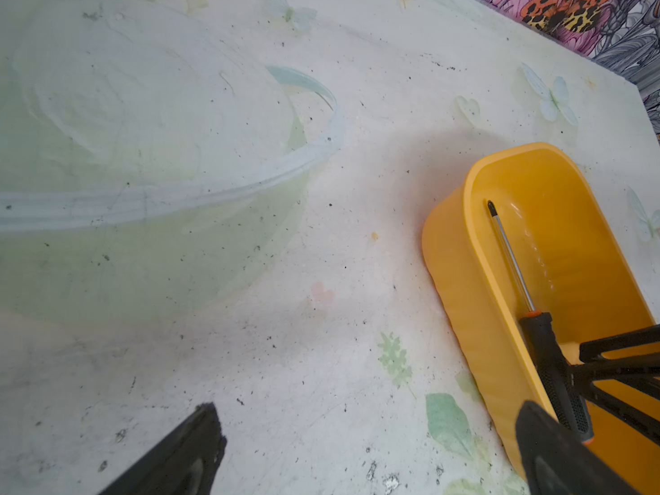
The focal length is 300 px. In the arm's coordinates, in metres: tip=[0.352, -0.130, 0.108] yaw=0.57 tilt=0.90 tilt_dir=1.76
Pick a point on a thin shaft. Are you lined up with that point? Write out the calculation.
Thin shaft: pixel (508, 249)
Spot straight below the gripper: (295, 399)
Offset right in the image ≈ 0.190 m
Offset up in the image ≈ 0.115 m
Image right, in the arm's axes = (cos(yaw), sin(yaw)) = (cos(0.57), sin(0.57)) = (0.842, 0.540)
Image up, in the arm's axes = (-sin(yaw), cos(yaw)) = (-0.540, 0.842)
Move = offset right × image right + offset up × image up = 0.190 × (0.842, 0.540) + 0.115 × (-0.540, 0.842) = (0.098, 0.199) m
New position = tip + move = (0.352, -0.130) + (0.098, 0.199) = (0.450, 0.069) m
Length of the move = √(0.098² + 0.199²) = 0.222 m
Lined up (within 0.02 m)? 0.222 ≥ 0.02, so no
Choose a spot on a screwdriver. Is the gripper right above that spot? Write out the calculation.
Screwdriver: pixel (540, 342)
Spot straight below the gripper: (295, 399)
Offset right in the image ≈ 0.197 m
Offset up in the image ≈ 0.034 m
Image right, in the arm's axes = (cos(yaw), sin(yaw)) = (cos(0.57), sin(0.57)) = (0.842, 0.540)
Image up, in the arm's axes = (-sin(yaw), cos(yaw)) = (-0.540, 0.842)
Move = offset right × image right + offset up × image up = 0.197 × (0.842, 0.540) + 0.034 × (-0.540, 0.842) = (0.148, 0.135) m
New position = tip + move = (0.352, -0.130) + (0.148, 0.135) = (0.500, 0.005) m
Length of the move = √(0.148² + 0.135²) = 0.200 m
Lined up (within 0.02 m)? 0.200 ≥ 0.02, so no
